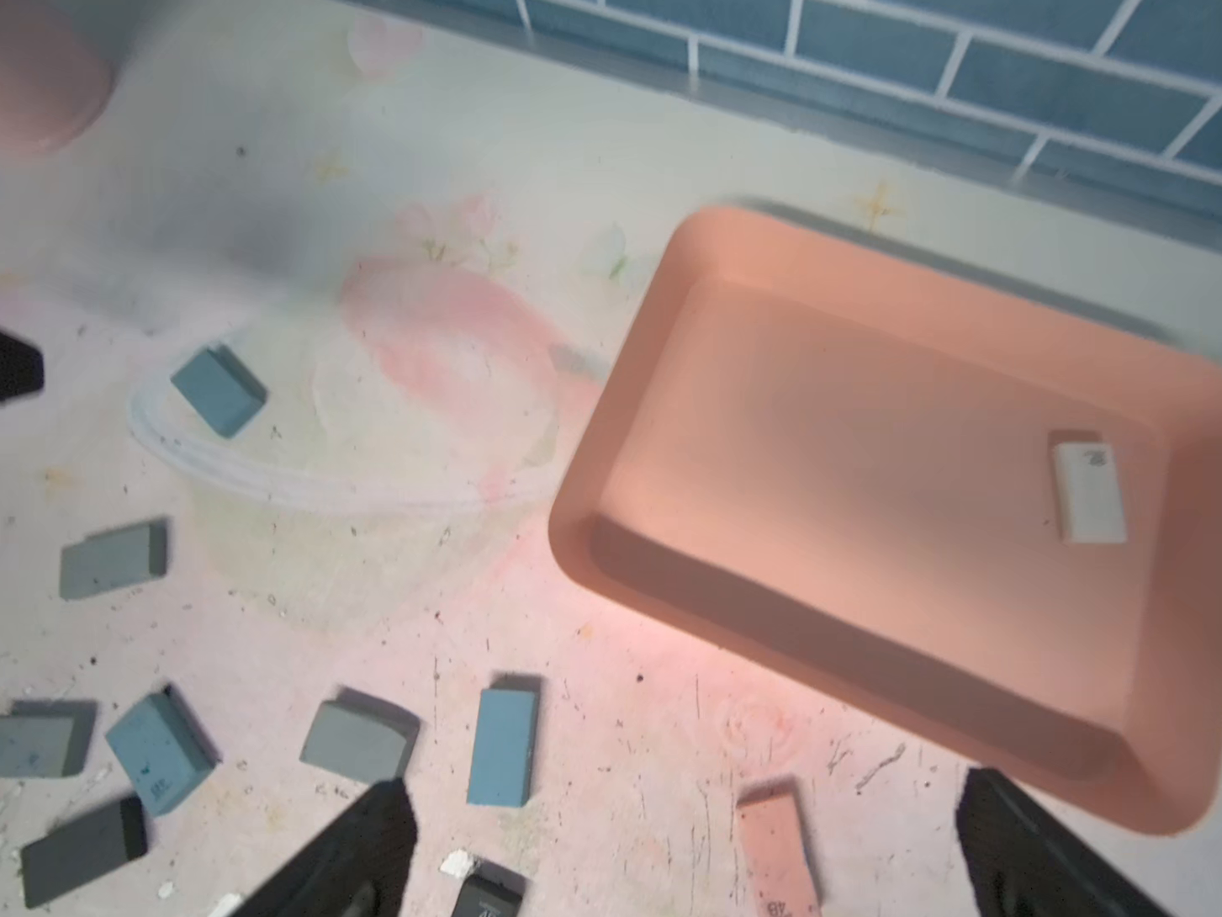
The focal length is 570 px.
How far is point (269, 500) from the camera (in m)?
0.296
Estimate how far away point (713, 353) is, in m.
0.308
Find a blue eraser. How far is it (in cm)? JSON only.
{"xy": [156, 748], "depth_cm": 25.6}
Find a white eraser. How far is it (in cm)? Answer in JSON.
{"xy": [1087, 471], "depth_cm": 27.7}
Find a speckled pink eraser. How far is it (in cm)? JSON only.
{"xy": [768, 818], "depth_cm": 24.0}
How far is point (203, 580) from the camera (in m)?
0.286
